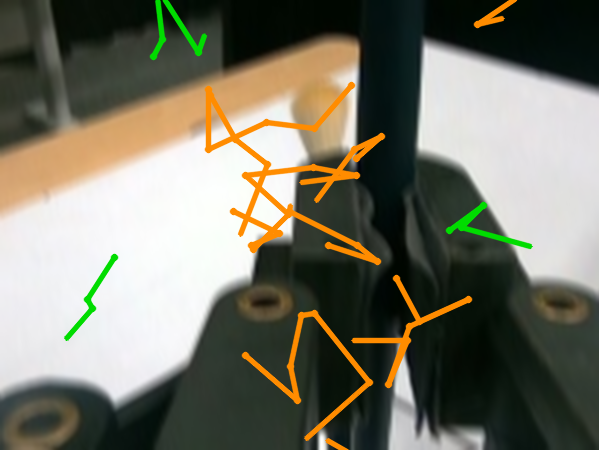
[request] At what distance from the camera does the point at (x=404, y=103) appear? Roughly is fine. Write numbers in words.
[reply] Ninety-eight millimetres
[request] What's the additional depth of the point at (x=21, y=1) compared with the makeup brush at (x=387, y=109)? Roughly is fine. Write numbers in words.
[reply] One thousand six hundred twenty-seven millimetres
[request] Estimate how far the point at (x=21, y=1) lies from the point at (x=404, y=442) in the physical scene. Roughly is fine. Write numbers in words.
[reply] One thousand eight hundred sixteen millimetres
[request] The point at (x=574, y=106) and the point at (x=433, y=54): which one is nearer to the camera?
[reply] The point at (x=574, y=106)
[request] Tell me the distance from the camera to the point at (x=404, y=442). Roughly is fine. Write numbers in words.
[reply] Two hundred twenty-seven millimetres
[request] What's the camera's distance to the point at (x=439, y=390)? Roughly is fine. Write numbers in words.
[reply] Eighty-three millimetres
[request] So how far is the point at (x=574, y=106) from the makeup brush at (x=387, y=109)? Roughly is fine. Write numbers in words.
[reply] Four hundred fifty-eight millimetres
